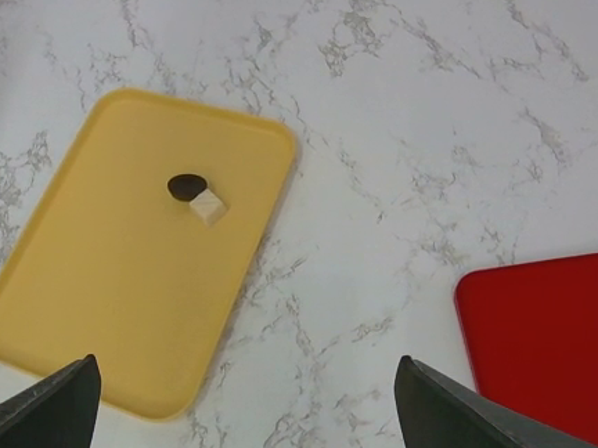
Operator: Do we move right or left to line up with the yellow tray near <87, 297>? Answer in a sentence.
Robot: Compared with the jaws, the yellow tray near <87, 297> is off to the left.
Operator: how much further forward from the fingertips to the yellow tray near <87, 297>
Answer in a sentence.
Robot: Only counting the approach direction, the yellow tray near <87, 297> is forward of the fingertip plane by 24.0 centimetres.
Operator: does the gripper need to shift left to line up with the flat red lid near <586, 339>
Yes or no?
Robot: No.
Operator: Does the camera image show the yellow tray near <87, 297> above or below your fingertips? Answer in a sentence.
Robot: In the camera image, the yellow tray near <87, 297> is above the fingertips.
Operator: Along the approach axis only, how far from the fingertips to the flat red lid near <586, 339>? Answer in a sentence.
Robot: Moving straight along its axis, the tool tip reaches the level of the flat red lid near <586, 339> after 16.8 centimetres.
